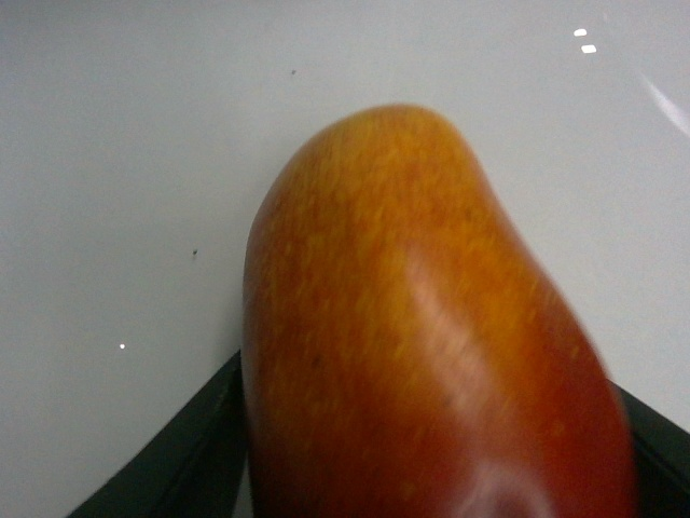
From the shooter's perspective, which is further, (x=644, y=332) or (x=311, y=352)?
(x=644, y=332)

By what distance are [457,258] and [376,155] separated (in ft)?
0.073

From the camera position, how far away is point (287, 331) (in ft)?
0.215

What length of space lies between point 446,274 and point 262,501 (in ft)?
0.146

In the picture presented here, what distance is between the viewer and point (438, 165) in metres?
0.074

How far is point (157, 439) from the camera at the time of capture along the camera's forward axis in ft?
0.230

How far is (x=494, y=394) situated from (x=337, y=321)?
24mm

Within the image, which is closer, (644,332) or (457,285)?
(457,285)

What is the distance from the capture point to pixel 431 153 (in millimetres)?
75

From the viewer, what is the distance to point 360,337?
0.060 m

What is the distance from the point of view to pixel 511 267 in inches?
2.70

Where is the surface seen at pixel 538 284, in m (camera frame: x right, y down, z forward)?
(0.029, 0.002, 0.070)

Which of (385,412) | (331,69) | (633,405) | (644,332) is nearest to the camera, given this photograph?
(385,412)

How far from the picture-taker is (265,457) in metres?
0.065

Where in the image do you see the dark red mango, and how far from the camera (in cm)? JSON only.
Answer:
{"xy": [421, 336], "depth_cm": 5.9}

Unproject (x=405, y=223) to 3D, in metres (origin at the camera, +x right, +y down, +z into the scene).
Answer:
(0.008, -0.007, 0.066)

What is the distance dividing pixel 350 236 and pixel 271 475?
0.123 feet

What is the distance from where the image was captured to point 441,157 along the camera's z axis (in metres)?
0.076
